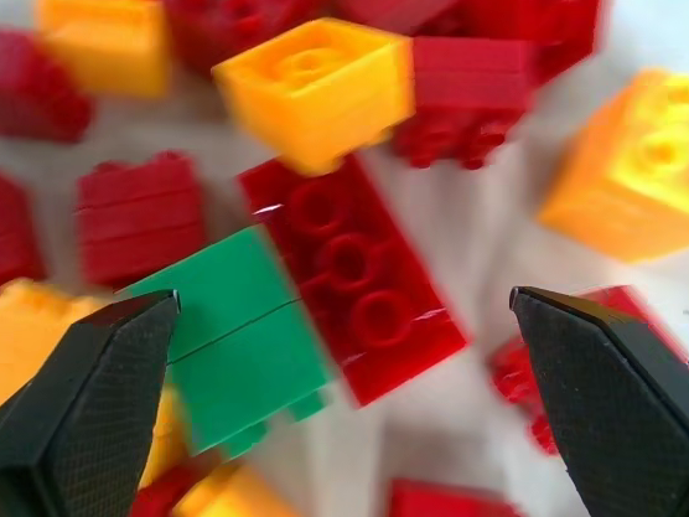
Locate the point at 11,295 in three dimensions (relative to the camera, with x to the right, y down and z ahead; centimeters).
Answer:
(-6.9, 0.8, 9.8)

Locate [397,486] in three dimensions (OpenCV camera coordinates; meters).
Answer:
(0.012, 0.052, 0.112)

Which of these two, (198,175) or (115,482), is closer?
(115,482)

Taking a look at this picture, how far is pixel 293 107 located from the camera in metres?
0.092

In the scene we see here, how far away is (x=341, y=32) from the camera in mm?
103

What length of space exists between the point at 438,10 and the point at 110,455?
4.70 inches

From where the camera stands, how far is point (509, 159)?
5.41 inches

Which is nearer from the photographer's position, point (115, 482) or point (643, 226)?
point (115, 482)

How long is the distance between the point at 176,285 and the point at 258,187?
3.1 cm

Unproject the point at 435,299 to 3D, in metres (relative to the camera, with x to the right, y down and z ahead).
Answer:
(0.019, 0.009, 0.105)

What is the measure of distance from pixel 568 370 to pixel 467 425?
4.2 centimetres

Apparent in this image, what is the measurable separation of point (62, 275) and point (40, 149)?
38mm

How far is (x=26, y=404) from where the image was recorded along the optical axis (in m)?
0.060

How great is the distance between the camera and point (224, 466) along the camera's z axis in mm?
107

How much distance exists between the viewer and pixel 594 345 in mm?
75

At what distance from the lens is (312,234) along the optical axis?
4.34 inches

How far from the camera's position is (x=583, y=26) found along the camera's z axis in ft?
0.429

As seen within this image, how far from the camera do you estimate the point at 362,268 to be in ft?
0.357

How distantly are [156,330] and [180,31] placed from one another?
7.9cm

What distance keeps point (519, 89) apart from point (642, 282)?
0.206 feet
